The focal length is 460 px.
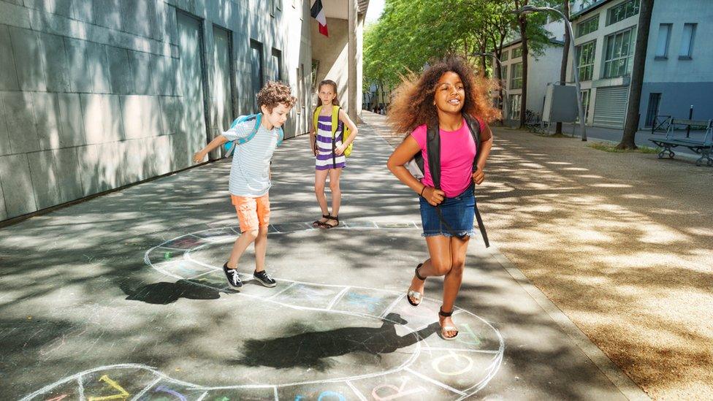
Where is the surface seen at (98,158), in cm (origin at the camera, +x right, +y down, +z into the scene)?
(-425, -70, 757)

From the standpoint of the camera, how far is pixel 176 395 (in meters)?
2.49

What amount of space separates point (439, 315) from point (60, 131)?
6286 mm

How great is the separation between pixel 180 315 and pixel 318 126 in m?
3.05

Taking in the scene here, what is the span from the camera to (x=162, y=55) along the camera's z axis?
31.0 ft

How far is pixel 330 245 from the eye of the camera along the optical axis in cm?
515

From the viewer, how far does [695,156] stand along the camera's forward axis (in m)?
13.4

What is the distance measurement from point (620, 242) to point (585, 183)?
14.1 feet

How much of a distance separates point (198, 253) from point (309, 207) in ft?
8.23

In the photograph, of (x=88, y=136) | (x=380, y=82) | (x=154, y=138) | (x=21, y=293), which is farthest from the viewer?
(x=380, y=82)

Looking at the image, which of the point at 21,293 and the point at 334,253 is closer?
the point at 21,293

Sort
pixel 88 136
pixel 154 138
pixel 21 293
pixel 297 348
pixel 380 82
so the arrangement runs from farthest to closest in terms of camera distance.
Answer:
pixel 380 82 > pixel 154 138 > pixel 88 136 > pixel 21 293 > pixel 297 348

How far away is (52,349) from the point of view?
2.93 metres

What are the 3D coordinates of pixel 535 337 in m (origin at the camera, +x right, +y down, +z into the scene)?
(1.23, 0.94, 3.16)

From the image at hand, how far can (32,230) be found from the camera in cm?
561

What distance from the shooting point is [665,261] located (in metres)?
4.75

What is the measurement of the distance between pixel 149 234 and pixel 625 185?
28.3 feet

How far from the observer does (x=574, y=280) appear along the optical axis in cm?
425

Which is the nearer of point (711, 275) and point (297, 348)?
point (297, 348)

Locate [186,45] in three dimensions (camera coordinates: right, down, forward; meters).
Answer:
(-3.93, -3.58, 10.63)

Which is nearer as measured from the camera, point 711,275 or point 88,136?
point 711,275

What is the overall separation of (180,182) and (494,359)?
25.1 feet

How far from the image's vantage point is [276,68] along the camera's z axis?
18.4 m
